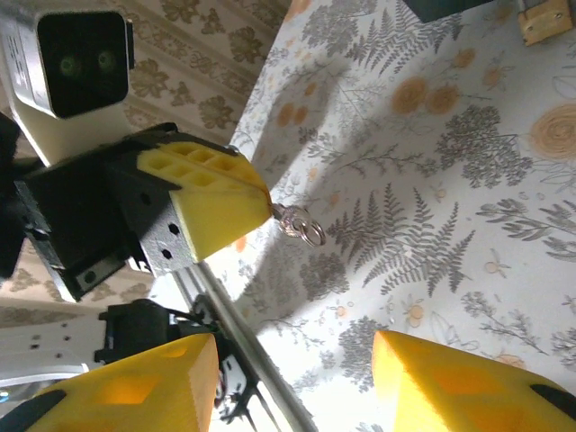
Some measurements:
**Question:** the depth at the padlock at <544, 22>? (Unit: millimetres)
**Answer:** About 249 millimetres.

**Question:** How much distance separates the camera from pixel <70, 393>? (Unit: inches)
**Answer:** About 2.5 inches.

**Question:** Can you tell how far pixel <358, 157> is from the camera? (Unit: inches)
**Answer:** About 15.0 inches.

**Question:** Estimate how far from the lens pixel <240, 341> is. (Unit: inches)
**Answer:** About 17.9 inches.

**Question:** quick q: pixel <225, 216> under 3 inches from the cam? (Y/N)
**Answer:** N.

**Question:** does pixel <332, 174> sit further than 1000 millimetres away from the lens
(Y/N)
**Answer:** N.

